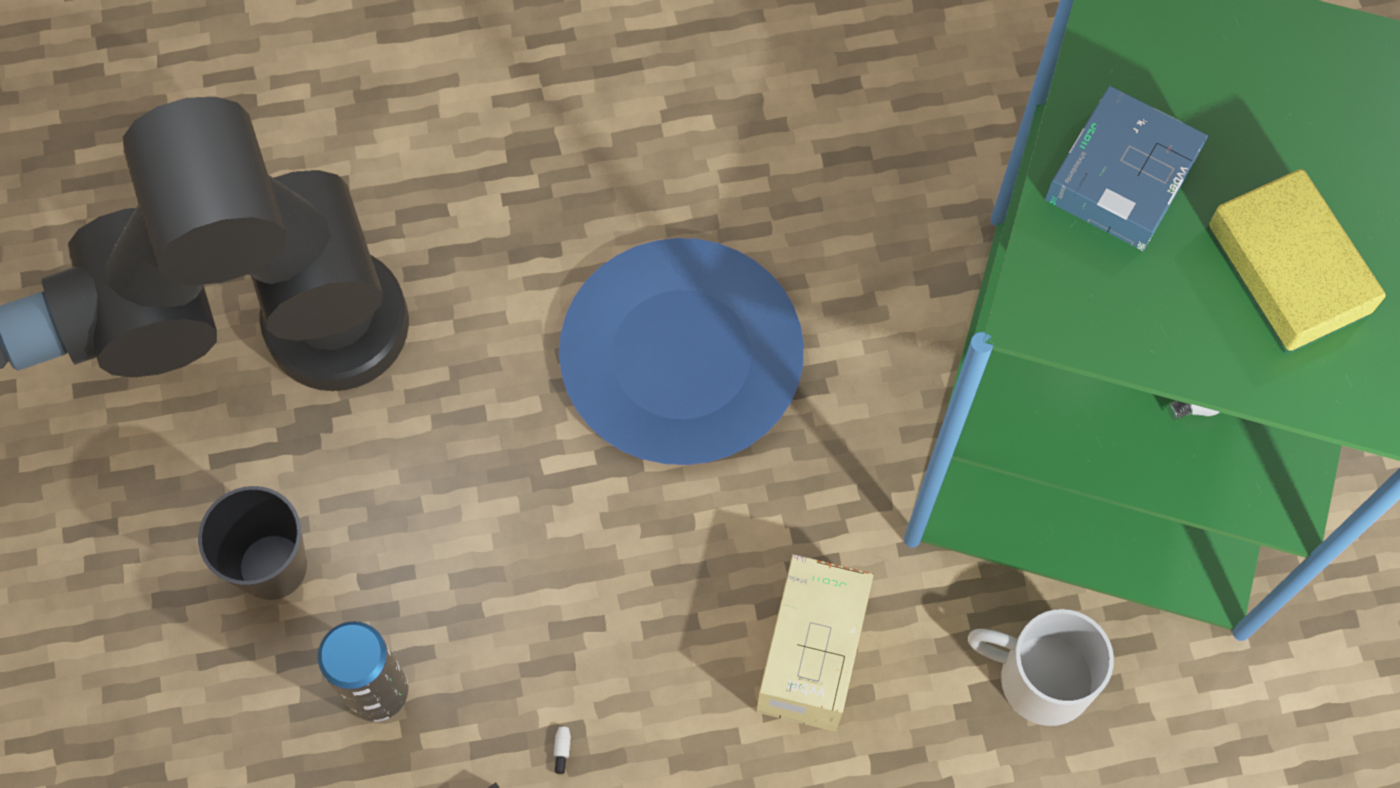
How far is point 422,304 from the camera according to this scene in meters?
1.775

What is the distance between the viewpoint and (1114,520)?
1.698 m

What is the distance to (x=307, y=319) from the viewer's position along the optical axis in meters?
1.613

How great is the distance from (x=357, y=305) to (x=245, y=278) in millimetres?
209

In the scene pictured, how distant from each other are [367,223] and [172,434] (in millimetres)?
257

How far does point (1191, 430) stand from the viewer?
149.5 cm

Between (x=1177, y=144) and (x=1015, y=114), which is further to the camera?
(x=1015, y=114)

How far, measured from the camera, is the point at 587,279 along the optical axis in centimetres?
176.7

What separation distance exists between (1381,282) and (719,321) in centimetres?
63.3

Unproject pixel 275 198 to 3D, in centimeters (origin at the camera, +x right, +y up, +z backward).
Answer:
(-31.5, 14.5, -147.9)

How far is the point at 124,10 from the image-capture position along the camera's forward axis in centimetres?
188.1

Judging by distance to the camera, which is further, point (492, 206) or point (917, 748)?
point (492, 206)

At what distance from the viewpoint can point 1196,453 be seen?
1.488 m

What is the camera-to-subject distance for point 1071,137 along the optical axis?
1.337 metres

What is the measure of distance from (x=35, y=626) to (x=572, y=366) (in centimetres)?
50.2

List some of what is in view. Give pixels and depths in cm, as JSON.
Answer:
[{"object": "box", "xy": [814, 643], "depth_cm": 158.7}, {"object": "can", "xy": [363, 671], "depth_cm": 152.1}]

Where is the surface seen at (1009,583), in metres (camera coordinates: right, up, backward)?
(0.262, -0.161, -1.686)
